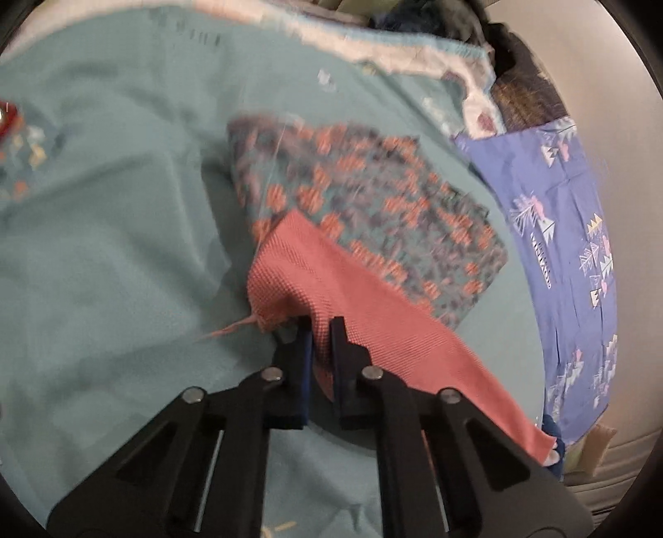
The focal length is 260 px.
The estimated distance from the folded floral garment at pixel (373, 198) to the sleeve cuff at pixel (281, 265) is 13.5 centimetres.
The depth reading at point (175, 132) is 14.2 centimetres.
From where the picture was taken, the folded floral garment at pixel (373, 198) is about 22.2 centimetres away.
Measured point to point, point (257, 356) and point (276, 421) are 6.6 centimetres apart.
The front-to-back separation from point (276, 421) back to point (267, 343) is 6.8 centimetres.
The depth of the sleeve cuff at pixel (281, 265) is 11.9 centimetres.
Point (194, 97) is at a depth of 15.4 centimetres.
